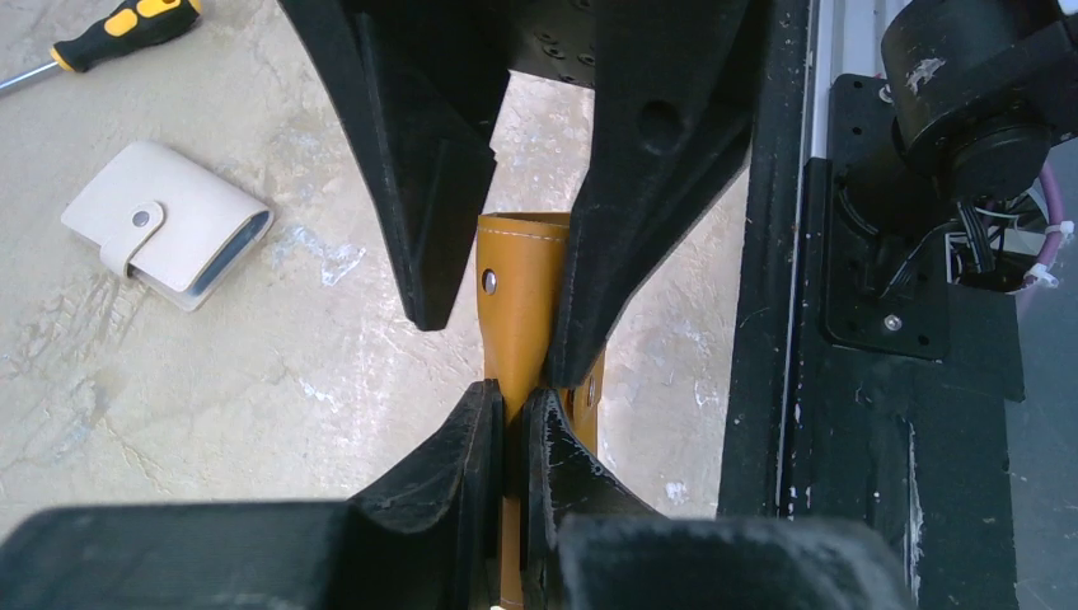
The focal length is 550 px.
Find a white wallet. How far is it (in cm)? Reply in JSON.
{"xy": [169, 221], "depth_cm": 32.6}
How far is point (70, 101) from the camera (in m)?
0.389
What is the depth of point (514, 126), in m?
0.380
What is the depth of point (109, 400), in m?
0.311
